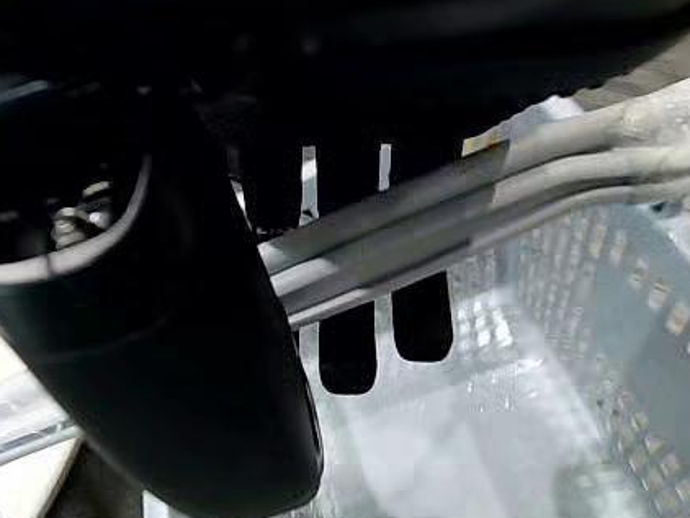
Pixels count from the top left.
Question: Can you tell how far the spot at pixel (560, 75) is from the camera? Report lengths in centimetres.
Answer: Around 6.7 cm.

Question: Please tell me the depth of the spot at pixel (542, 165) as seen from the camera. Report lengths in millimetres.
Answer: Around 100 mm.

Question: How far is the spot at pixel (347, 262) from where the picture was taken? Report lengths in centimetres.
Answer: Around 9.9 cm.

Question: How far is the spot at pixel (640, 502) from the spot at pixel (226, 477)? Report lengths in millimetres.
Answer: Around 363 mm.

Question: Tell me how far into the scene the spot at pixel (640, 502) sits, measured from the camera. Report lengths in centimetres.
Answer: Around 33.2 cm.

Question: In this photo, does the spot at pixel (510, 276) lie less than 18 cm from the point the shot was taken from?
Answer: No.

